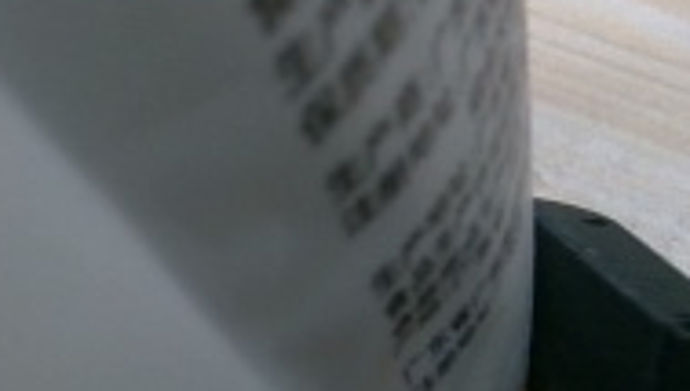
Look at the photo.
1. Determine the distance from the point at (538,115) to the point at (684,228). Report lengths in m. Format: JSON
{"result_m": 0.029}
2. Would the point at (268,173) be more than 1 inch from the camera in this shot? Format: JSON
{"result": true}
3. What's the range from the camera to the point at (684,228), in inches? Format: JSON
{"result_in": 4.6}
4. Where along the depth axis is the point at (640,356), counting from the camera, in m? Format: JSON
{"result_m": 0.073}
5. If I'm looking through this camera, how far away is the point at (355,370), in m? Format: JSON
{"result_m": 0.067}
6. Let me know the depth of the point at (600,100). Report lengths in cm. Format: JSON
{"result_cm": 13.1}
